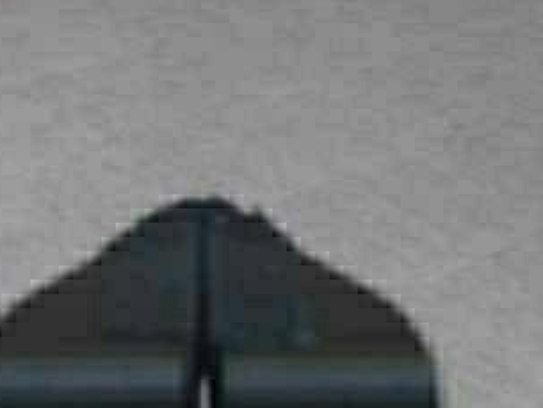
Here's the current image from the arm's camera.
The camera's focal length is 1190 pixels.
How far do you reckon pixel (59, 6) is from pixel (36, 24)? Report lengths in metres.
Roughly 0.16 meters.
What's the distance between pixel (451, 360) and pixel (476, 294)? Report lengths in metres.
Roughly 0.25 meters.
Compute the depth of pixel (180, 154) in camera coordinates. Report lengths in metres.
Roughly 2.82 meters.
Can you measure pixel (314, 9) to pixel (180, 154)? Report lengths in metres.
Roughly 1.13 meters.
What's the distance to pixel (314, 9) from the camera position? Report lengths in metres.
Roughly 3.77 meters.
